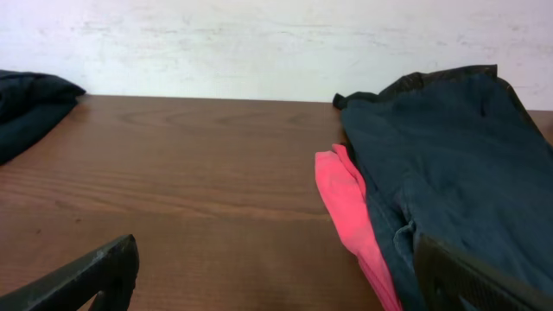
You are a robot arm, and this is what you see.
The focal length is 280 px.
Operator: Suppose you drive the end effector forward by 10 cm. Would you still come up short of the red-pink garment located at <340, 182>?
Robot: yep
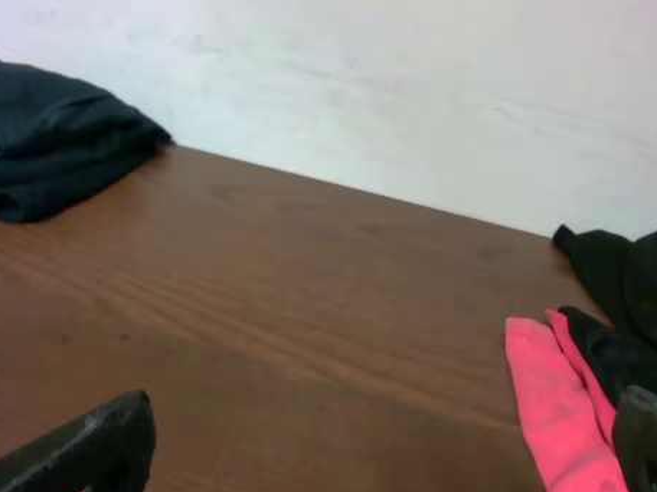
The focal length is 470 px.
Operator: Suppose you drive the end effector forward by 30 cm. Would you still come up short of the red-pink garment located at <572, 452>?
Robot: nope
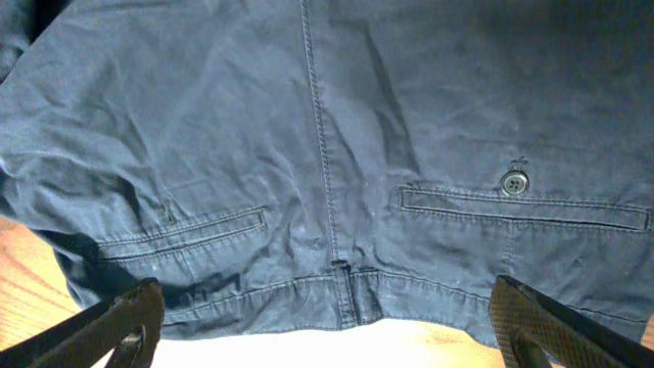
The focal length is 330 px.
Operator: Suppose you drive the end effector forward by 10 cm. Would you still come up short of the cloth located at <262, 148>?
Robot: yep
